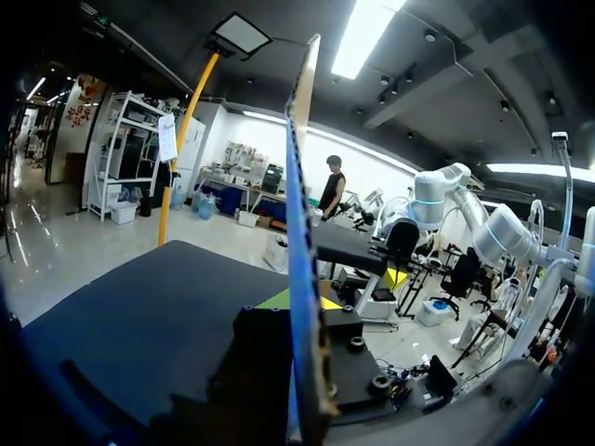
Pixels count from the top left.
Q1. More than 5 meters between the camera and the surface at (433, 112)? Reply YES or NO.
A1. NO

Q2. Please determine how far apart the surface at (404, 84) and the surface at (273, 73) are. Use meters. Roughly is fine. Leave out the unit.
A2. 2.7

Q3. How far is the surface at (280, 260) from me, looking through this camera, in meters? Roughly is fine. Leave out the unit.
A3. 2.4

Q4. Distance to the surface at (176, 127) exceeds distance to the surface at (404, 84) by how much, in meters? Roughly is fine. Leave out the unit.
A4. 0.9

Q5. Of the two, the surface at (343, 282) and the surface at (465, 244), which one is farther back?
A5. surface at (465, 244)

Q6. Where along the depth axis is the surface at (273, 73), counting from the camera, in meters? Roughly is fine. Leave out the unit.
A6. 3.4

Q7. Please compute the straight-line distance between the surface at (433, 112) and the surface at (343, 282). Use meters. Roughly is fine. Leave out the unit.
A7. 3.5

